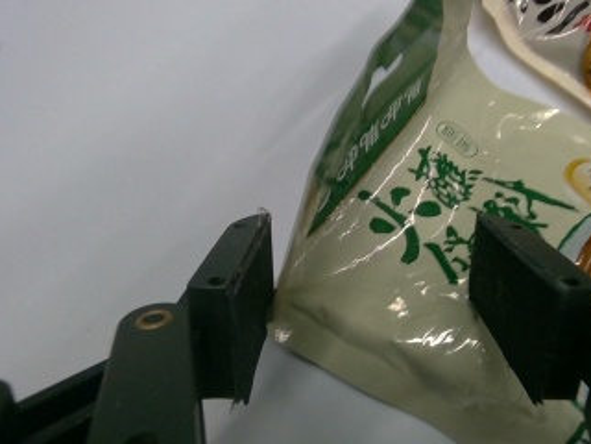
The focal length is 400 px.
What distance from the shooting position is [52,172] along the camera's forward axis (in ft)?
0.497

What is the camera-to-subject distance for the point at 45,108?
164mm

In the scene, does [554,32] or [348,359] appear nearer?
[348,359]

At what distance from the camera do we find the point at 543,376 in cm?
6.7

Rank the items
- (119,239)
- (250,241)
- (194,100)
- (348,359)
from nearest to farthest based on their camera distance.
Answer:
1. (250,241)
2. (348,359)
3. (119,239)
4. (194,100)

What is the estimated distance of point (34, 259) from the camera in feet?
0.452

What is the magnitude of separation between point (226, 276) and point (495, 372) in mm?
66

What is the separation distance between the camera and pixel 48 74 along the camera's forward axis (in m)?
0.171

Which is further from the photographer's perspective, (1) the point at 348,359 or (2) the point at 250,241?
(1) the point at 348,359

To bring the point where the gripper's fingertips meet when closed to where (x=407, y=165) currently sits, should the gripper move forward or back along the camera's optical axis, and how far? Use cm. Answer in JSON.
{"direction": "forward", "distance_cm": 2.9}

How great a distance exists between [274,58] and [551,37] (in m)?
0.115

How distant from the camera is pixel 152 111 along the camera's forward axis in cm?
16.0

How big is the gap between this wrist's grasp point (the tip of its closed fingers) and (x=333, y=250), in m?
0.019

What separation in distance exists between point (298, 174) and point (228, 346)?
8.3cm

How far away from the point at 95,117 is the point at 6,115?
0.112 feet

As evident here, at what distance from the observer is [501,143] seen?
0.143 meters

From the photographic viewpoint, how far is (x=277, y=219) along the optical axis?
0.138m

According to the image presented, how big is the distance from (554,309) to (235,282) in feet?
0.182

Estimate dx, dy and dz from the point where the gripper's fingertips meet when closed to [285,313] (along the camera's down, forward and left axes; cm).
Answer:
(1.9, 0.4, 2.2)

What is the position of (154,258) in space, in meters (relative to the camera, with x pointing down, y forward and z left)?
(0.012, 0.135, 0.046)

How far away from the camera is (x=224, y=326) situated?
71 mm

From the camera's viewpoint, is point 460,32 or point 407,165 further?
point 460,32

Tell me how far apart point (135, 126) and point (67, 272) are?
5.8 centimetres

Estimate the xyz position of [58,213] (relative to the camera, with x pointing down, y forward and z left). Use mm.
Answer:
(-3, 144, 81)

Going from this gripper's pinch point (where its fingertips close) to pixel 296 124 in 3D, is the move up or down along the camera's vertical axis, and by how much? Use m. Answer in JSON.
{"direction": "up", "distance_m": 0.044}

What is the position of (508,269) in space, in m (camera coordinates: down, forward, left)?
(0.010, 0.079, -0.044)

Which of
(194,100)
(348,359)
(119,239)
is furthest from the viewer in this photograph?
(194,100)
